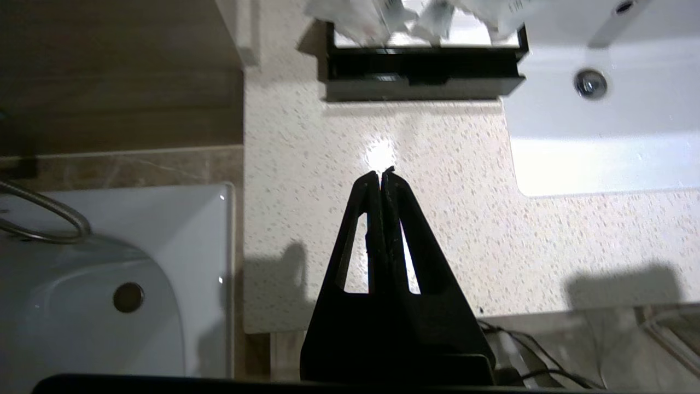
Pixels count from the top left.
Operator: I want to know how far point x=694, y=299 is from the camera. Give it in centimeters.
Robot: It's roughly 39.1 centimeters from the lens.
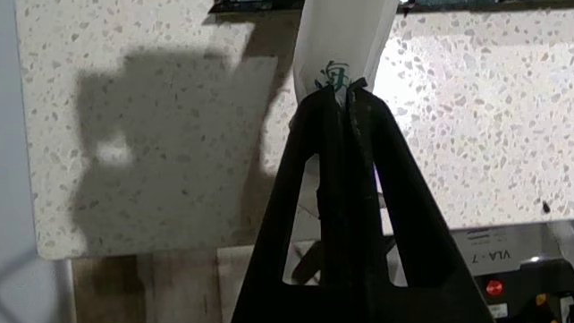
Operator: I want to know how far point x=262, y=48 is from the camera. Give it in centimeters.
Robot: It's roughly 28.1 centimeters from the lens.
